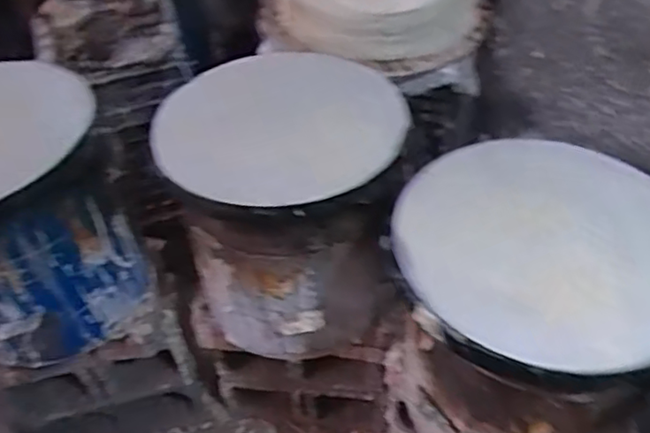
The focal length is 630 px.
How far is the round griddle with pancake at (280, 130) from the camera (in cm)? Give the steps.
Edge pixels: (149, 130), (408, 130)
True size ≈ 40.1 cm
Apparent size = 408 - 149 = 259 px
Depth = focal length * true size / apparent size = 630 * 40.1 / 259 = 97.5 cm
